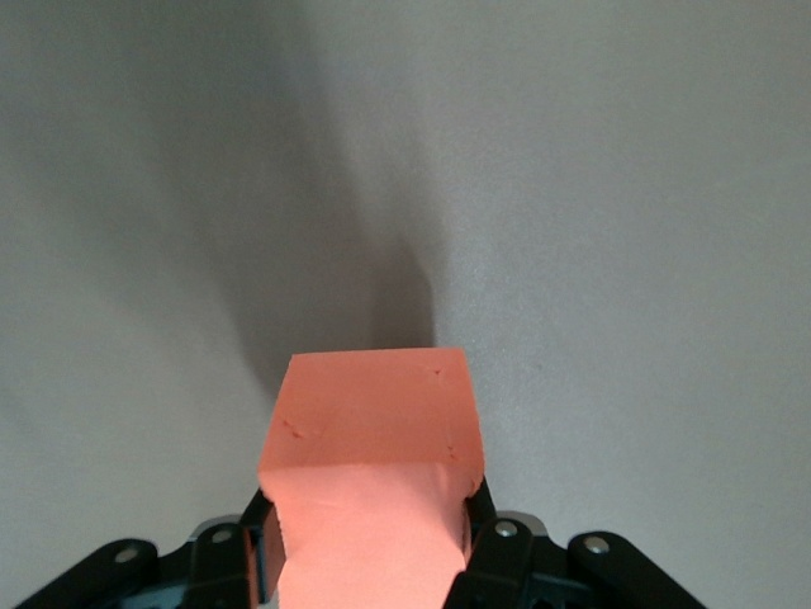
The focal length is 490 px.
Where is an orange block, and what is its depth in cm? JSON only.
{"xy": [373, 462], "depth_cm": 12.3}
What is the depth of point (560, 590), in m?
0.102
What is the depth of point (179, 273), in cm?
19.2
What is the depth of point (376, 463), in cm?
12.3
